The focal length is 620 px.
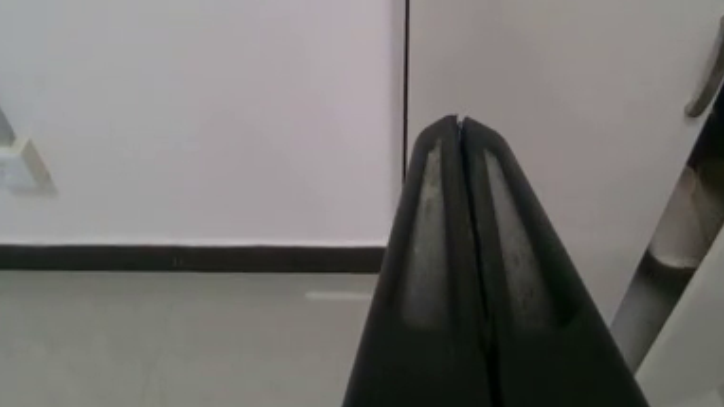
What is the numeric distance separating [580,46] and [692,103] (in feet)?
0.395

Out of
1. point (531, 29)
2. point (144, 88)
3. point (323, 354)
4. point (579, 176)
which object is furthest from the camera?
point (323, 354)

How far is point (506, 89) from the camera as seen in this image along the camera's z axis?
20.12 inches

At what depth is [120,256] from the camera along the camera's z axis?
1.199 meters

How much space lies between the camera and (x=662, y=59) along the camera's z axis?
48.3 cm

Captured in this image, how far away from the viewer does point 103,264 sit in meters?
1.218

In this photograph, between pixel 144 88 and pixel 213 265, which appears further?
pixel 213 265

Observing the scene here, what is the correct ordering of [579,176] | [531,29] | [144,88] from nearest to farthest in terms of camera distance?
[531,29], [579,176], [144,88]

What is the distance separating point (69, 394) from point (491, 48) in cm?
95.6

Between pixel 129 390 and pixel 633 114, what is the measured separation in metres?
0.928

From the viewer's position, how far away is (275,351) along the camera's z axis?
3.686 ft

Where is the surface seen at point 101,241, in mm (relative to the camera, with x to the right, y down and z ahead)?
(-477, 68, 1193)

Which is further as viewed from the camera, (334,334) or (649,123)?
(334,334)

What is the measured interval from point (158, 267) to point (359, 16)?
0.668 metres

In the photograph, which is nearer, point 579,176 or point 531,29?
point 531,29

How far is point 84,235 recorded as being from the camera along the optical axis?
1.182m

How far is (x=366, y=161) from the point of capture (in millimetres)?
1006

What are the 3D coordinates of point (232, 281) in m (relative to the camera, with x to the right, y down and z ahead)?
(-0.242, 0.145, 1.208)

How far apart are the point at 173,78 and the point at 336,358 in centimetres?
54.2

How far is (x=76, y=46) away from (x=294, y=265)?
0.538 meters

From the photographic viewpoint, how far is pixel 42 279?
1232mm

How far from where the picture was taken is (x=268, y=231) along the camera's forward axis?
114.9 centimetres

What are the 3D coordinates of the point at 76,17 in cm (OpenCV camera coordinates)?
(-37.6, -24.7, 83.9)
